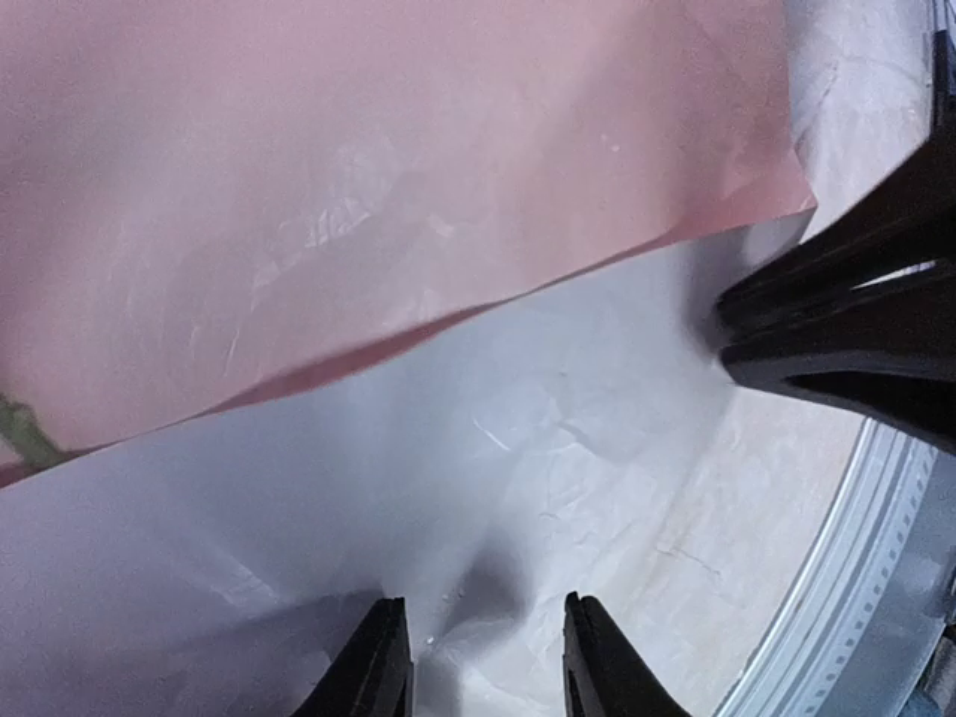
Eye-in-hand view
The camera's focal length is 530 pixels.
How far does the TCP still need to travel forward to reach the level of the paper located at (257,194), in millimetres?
About 20 millimetres.
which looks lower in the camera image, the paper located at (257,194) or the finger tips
The finger tips.
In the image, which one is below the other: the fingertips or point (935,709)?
Point (935,709).
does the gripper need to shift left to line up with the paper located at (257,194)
Yes
